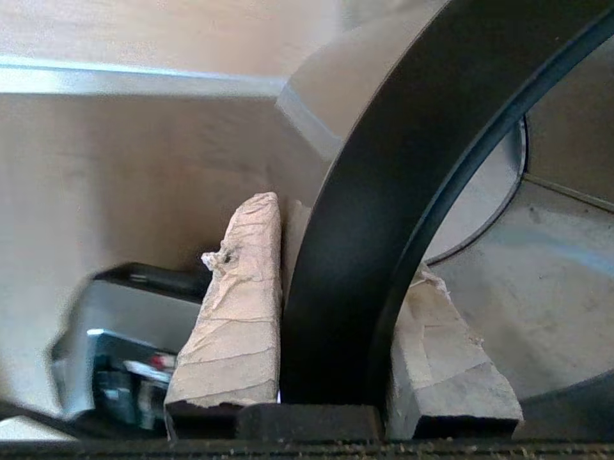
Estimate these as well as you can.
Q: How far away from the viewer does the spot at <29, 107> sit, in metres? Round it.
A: about 0.87m
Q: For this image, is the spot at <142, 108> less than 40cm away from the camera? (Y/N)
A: N
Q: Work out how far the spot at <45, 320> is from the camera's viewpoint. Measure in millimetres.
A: about 1072mm
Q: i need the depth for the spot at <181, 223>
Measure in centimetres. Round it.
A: about 84cm
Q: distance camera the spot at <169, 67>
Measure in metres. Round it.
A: about 0.75m
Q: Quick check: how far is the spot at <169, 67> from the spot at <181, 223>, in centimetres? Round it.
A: about 30cm
